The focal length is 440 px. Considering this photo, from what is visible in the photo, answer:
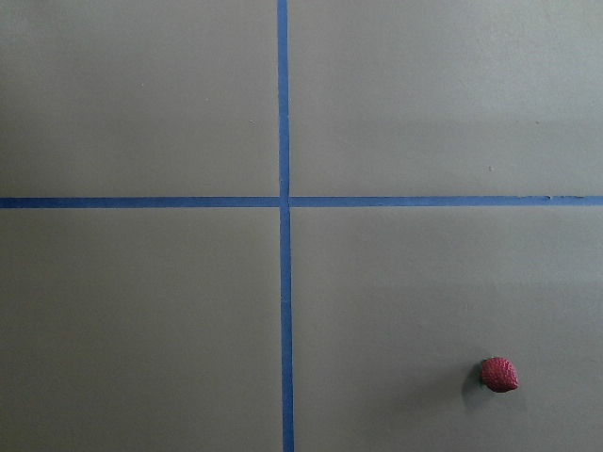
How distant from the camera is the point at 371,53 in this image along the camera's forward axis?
1.437ft

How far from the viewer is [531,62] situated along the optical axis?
45.1cm

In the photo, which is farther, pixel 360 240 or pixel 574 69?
pixel 574 69

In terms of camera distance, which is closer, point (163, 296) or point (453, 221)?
point (163, 296)

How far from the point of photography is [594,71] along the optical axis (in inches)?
17.95

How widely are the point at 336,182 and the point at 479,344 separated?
20.5 cm

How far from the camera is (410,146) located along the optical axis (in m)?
0.432

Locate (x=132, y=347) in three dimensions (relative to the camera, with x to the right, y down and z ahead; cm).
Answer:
(-15.2, 10.7, 39.2)

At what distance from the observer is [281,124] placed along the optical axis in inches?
16.66

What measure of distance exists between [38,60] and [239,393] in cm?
36.3

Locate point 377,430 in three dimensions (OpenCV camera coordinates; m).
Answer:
(0.069, 0.185, 0.401)

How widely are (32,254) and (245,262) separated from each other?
19.0cm

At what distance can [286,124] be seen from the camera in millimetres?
424

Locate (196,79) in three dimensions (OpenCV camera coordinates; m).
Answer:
(-0.101, -0.143, 0.421)

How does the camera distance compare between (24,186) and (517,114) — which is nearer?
(24,186)

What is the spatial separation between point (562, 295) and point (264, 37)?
1.268 feet

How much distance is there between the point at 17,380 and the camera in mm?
382

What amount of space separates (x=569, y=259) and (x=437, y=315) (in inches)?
5.77

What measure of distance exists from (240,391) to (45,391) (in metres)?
0.170

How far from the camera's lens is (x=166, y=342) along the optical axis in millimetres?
395

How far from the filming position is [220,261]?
1.331ft
